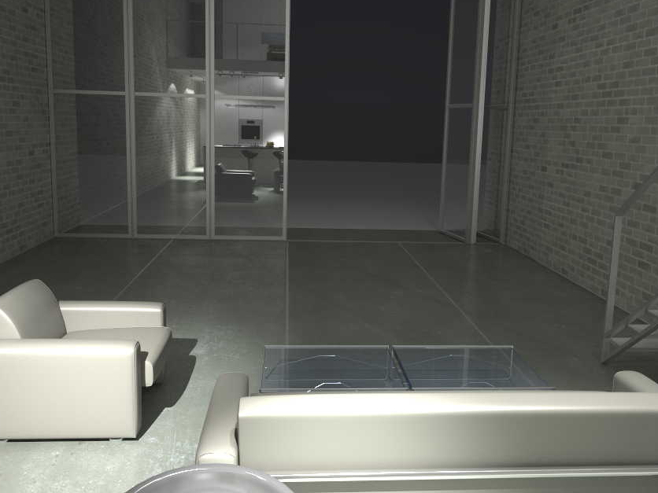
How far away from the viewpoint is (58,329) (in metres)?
4.25

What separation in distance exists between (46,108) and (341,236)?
4482 mm

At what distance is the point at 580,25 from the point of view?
25.4 ft

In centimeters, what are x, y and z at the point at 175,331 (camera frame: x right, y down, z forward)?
(-124, 69, 570)

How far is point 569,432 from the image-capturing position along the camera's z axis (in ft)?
8.56

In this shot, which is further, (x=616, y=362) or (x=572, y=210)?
(x=572, y=210)

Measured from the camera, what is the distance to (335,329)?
5.83m

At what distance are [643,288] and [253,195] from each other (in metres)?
5.51

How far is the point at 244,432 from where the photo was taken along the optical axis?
2.52 m

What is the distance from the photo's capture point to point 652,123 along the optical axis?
20.2 ft

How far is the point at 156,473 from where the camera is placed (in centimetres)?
342

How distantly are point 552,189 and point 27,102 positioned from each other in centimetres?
662

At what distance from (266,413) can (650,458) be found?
1.51 meters

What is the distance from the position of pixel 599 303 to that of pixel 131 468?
5.04 metres

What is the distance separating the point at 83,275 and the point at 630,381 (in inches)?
234

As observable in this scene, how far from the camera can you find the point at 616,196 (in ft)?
22.4

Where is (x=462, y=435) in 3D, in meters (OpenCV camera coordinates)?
(0.50, 0.70, 2.59)

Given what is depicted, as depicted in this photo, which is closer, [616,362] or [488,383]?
[488,383]

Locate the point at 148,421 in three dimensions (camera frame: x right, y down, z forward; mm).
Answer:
(-1025, 993, 4012)

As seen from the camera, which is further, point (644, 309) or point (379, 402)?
point (644, 309)

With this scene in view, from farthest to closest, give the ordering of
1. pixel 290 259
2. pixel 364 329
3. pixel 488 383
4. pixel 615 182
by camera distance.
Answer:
pixel 290 259, pixel 615 182, pixel 364 329, pixel 488 383

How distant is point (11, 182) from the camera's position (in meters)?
8.38

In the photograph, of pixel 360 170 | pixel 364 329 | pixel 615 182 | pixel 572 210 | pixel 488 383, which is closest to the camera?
pixel 488 383
